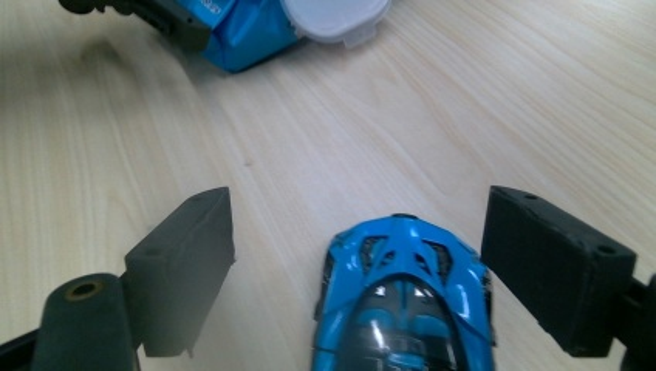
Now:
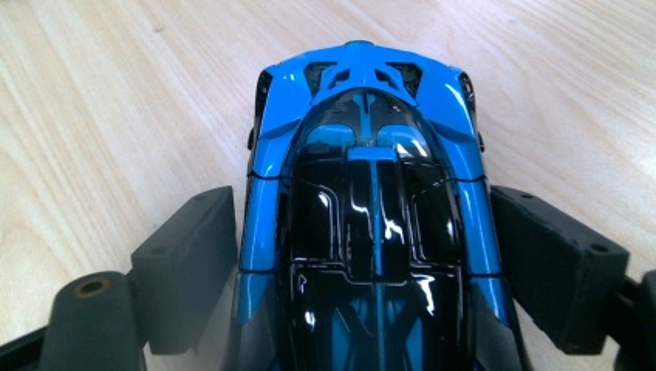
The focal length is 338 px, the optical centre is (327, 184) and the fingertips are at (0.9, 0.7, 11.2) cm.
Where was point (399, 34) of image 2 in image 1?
[442, 186]
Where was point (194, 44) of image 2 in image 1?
[274, 180]
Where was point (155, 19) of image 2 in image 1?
[246, 153]
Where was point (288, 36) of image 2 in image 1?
[349, 180]
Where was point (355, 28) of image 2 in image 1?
[405, 176]
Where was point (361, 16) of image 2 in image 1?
[411, 164]
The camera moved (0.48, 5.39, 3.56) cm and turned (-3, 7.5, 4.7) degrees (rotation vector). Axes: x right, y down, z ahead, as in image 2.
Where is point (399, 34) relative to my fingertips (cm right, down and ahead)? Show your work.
In image 1: (442, 186)
Lens distortion: small
Without the rotation = (442, 186) rotated by (3, -7.5, -4.7) degrees = (394, 161)
Disparity in y = 161 - 34 = 127 px
Pixels from centre = 161 - 184 = -23 px
Depth = (focal length × move down - pixels from centre × move ahead) / disparity = (338 × 5.39 - (-23) × 3.56) / 127 = (1821.82 - (-81.88)) / 127 = 1903.7 / 127 = 15.0 cm
Right of the camera = (x - centre x) × depth / focal length = (399 - 327) × 15.0 / 338 = 3.2 cm
Down from the camera = (y - centre y) × depth / focal length = (34 - 184) × 15.0 / 338 = -6.7 cm
From the fingertips = (right, down, depth) - fingertips = (3.2, -6.7, 15.0) - (0.9, 0.7, 11.2) = (2.3, -7.4, 3.8) cm
Between the fingers? no
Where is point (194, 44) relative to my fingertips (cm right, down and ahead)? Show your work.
In image 1: (274, 180)
Lens distortion: small
Without the rotation = (274, 180) rotated by (3, -7.5, -4.7) degrees = (226, 168)
Disparity in y = 168 - 44 = 124 px
Pixels from centre = 168 - 184 = -16 px
Depth = (focal length × move down - pixels from centre × move ahead) / disparity = (338 × 5.39 - (-16) × 3.56) / 124 = (1821.82 - (-56.96)) / 124 = 1878.78 / 124 = 15.2 cm
Right of the camera ≈ -6.1 cm
Down from the camera ≈ -6.4 cm
From the fingertips = (right, down, depth) - fingertips = (-6.1, -6.4, 15.2) - (0.9, 0.7, 11.2) = (-7.0, -7.1, 4.0) cm
Between the fingers? no
